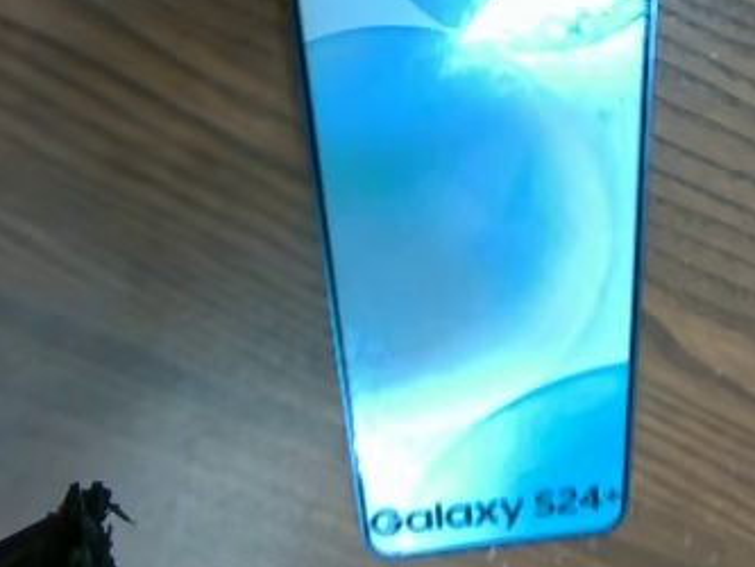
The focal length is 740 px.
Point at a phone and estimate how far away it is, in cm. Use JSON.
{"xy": [474, 37], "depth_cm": 15.5}
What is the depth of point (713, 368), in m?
0.206
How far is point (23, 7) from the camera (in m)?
0.149
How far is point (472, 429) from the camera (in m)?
0.193
